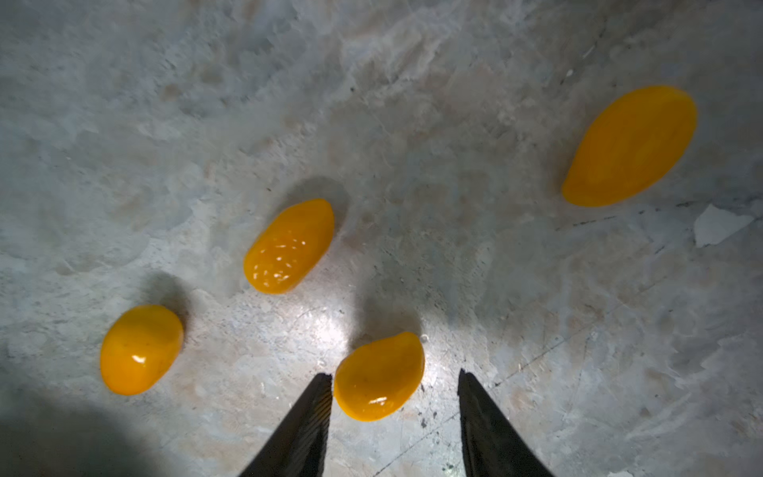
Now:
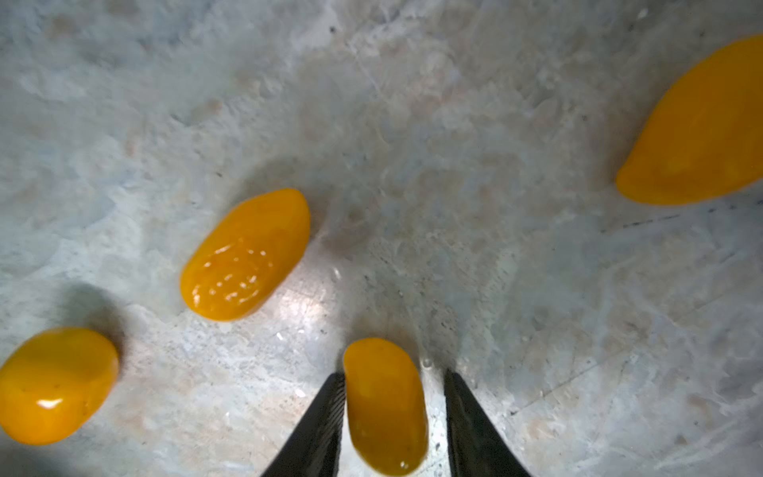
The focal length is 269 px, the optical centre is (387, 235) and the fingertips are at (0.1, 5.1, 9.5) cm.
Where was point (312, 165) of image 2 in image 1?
[336, 182]
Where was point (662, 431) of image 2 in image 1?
[627, 403]
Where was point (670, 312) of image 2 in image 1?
[620, 295]
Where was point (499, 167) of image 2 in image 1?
[473, 181]
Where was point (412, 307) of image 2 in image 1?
[411, 291]
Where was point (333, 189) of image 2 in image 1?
[350, 199]
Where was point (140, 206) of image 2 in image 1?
[210, 213]
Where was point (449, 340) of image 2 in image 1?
[441, 319]
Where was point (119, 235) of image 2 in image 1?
[193, 235]
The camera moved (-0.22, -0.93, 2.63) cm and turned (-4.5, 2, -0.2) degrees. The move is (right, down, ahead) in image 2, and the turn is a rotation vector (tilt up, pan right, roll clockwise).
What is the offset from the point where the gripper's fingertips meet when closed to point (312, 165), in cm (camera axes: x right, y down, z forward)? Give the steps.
Same point in image 1: (336, 182)
Lens distortion: small
Without the rotation = (336, 182) rotated by (4.5, -2, 0.2) degrees = (325, 159)
Shift in x = 325 - 312 = 13 px
Pixels from centre = 325 - 387 = -62 px
Depth = (focal length * move right - pixels from centre * move ahead) / shift = (269 * (-0.22) - (-62) * 2.63) / 13 = (-59.18 - (-163.06)) / 13 = 103.88 / 13 = 8.0 cm
Right of the camera = (x - centre x) * depth / focal length = (312 - 387) * 8.0 / 269 = -2.2 cm
Down from the camera = (y - centre y) * depth / focal length = (165 - 235) * 8.0 / 269 = -2.1 cm
From the fingertips = (right, down, depth) - fingertips = (-2.2, -2.1, 8.0) - (0.1, 5.1, 9.5) = (-2.3, -7.2, -1.5) cm
Is that point where the fingertips would close? no
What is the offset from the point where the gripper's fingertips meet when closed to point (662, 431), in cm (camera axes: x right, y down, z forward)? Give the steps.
Same point in image 1: (627, 403)
Lens distortion: small
Without the rotation = (627, 403) rotated by (4.5, -2, 0.2) degrees = (600, 371)
Shift in x = 600 - 662 = -62 px
Pixels from centre = 600 - 387 = 213 px
Depth = (focal length * move right - pixels from centre * move ahead) / shift = (269 * (-0.22) - 213 * 2.63) / (-62) = (-59.18 - 560.19) / (-62) = -619.37 / (-62) = 10.0 cm
Right of the camera ~ 10.2 cm
Down from the camera ~ 6.8 cm
From the fingertips = (right, down, depth) - fingertips = (10.2, 6.8, 10.0) - (0.1, 5.1, 9.5) = (10.1, 1.7, 0.5) cm
Is that point where the fingertips would close? no
